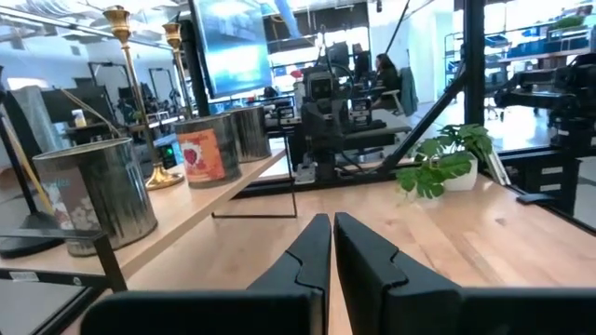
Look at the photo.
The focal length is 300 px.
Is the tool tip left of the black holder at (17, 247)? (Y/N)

N

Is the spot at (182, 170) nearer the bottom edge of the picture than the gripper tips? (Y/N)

N.

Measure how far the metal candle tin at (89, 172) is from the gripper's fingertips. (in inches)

Distance is 9.1 in.

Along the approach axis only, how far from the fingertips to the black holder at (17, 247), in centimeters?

Around 14.5 cm forward.

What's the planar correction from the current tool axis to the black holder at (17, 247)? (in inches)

To line the gripper up with the black holder at (17, 247) in its own frame, it should move 11.0 in left and 4.3 in down.

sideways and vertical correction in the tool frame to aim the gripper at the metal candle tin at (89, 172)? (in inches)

Move the gripper 7.3 in left and 1.2 in down.

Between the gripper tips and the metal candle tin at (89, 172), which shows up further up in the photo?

In the photo, the metal candle tin at (89, 172) appears further up.

